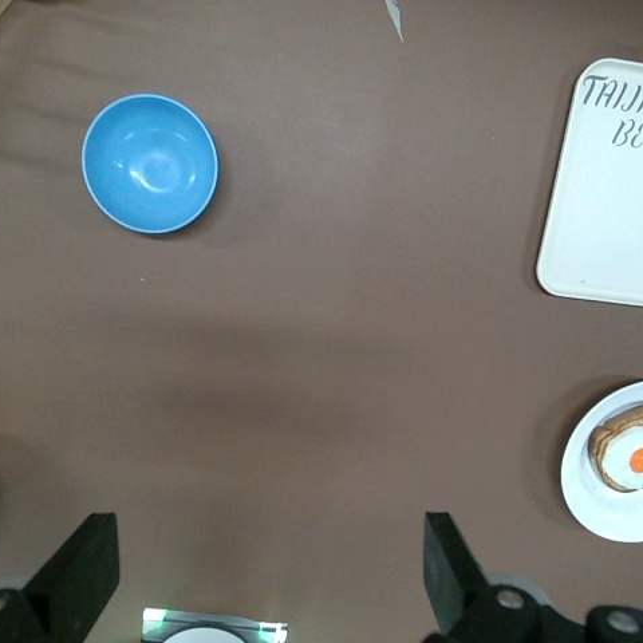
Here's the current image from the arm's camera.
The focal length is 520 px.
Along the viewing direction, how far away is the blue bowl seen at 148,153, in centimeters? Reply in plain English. The estimated depth of the blue bowl seen at 148,153 from the camera is 54.7 cm.
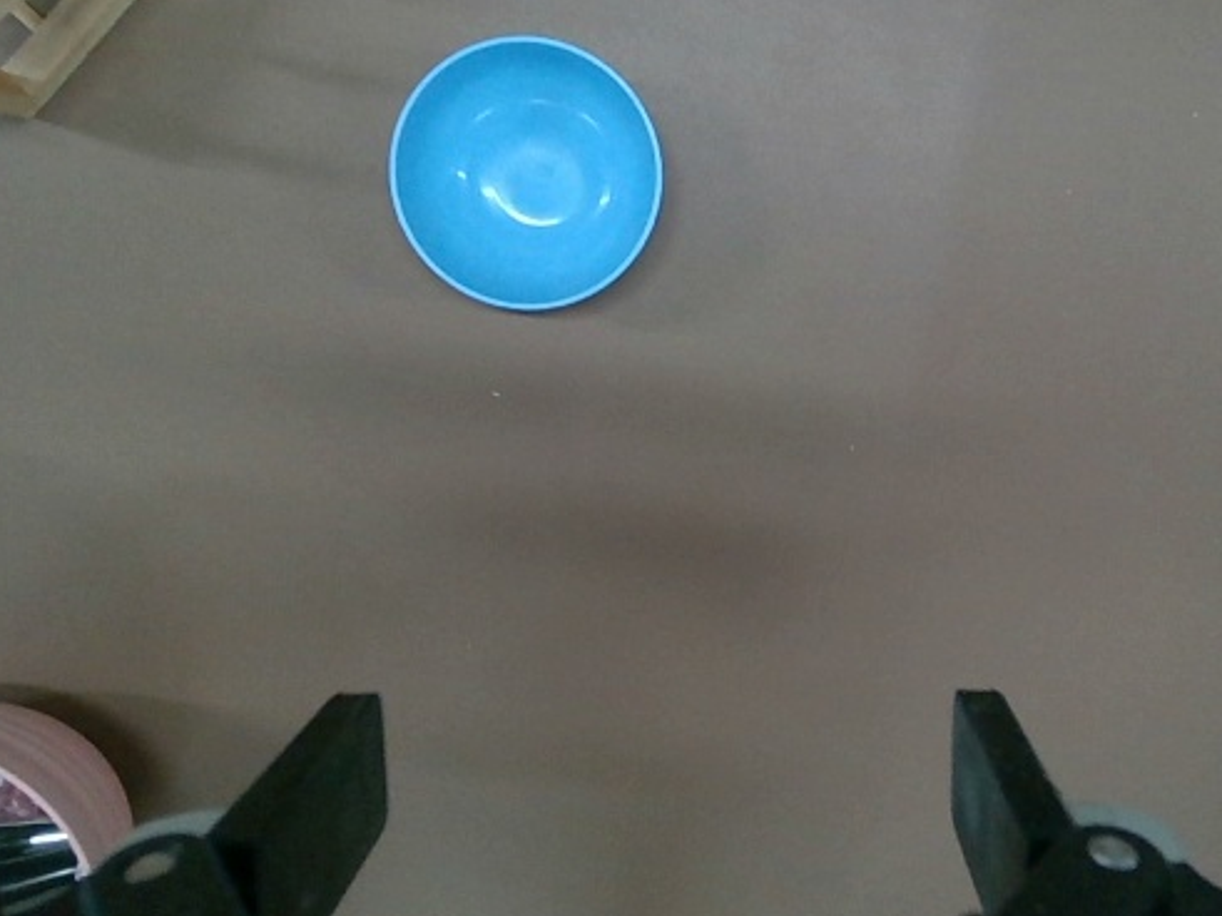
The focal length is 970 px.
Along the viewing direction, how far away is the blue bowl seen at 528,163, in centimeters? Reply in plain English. The estimated depth of the blue bowl seen at 528,163 from the camera is 51.3 cm.
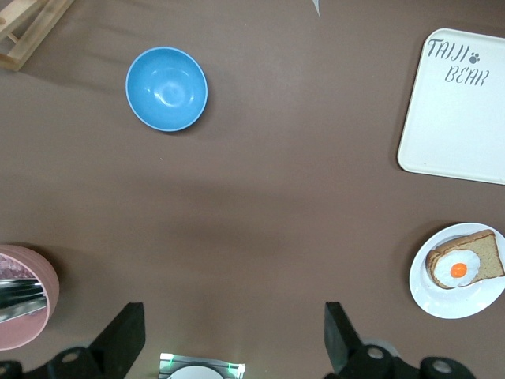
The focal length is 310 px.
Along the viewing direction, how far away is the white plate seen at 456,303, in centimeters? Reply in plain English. The estimated depth of the white plate seen at 456,303 from the camera is 66.4 cm.
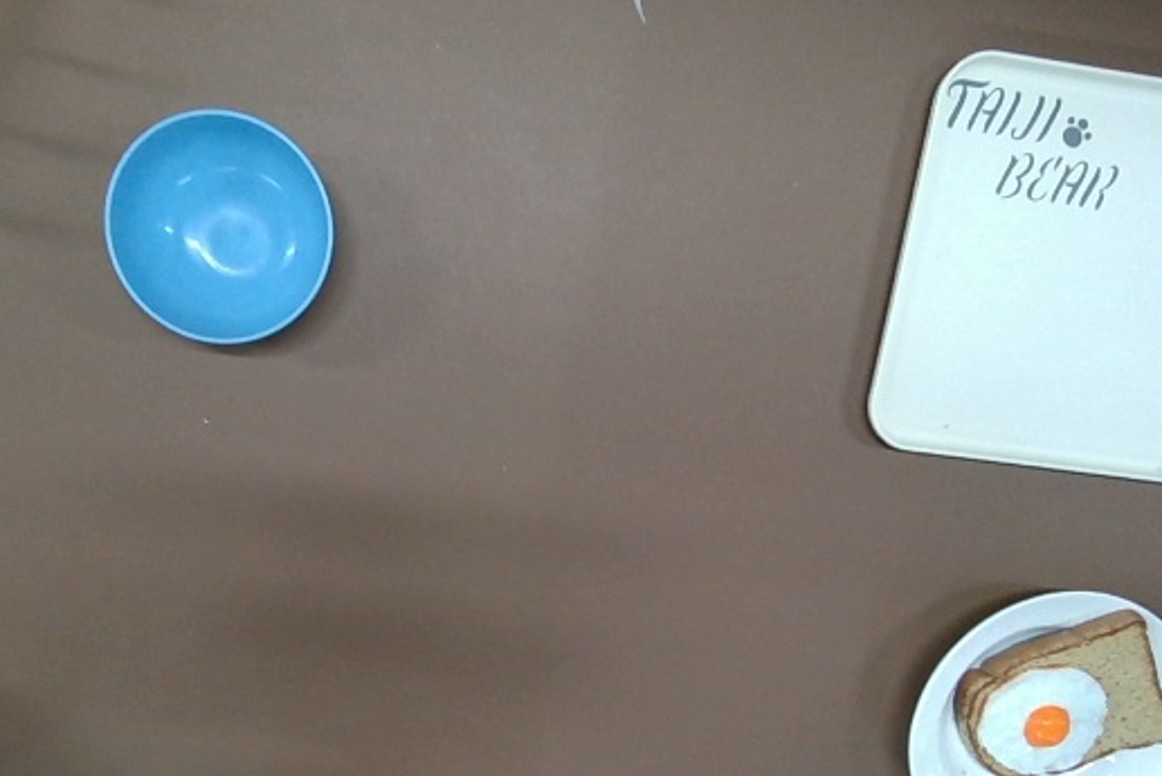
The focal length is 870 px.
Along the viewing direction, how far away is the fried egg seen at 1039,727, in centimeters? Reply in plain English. The estimated depth of the fried egg seen at 1039,727 from the camera is 62.8 cm.
